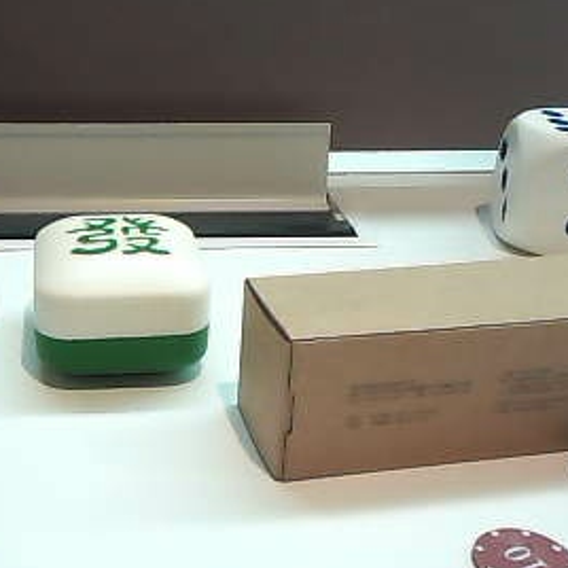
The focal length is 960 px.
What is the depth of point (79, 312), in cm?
45.1
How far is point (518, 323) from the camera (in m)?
0.398
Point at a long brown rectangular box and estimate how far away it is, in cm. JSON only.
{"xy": [374, 369], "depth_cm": 39.2}
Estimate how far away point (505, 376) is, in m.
0.406
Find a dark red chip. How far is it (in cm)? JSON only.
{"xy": [518, 560], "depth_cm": 36.1}
